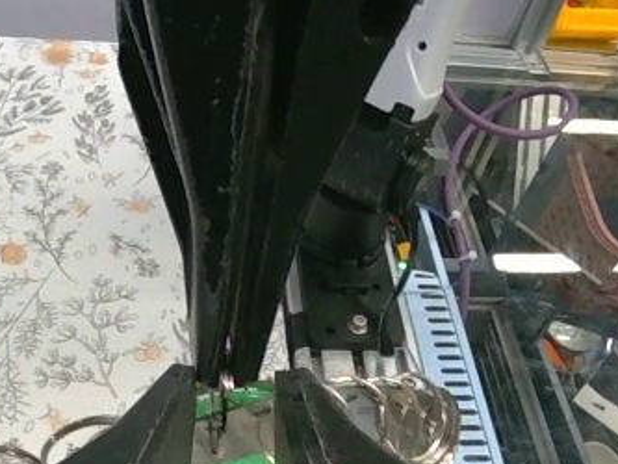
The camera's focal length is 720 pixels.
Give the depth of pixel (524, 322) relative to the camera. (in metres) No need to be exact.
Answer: Estimated at 0.56 metres.
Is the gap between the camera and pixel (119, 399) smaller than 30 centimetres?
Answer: no
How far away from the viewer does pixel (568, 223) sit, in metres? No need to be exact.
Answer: Depth: 0.65 metres.
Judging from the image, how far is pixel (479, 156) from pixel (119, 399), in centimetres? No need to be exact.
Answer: Looks like 41 centimetres.
